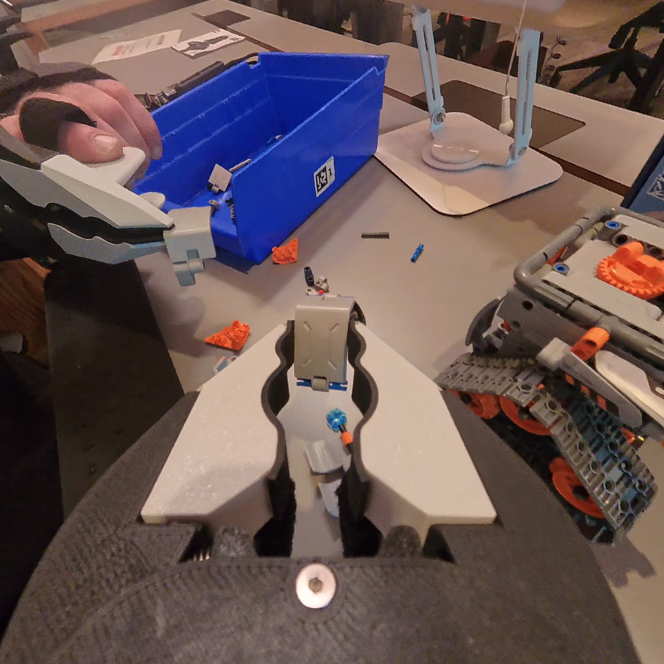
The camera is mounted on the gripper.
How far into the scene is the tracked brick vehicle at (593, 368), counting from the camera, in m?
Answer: 0.150
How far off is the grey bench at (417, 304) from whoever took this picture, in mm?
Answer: 322
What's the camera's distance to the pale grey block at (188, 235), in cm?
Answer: 17.6
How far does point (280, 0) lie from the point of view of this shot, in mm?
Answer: 2455
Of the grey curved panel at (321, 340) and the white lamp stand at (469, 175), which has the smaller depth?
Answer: grey curved panel
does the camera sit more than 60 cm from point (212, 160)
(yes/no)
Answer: No
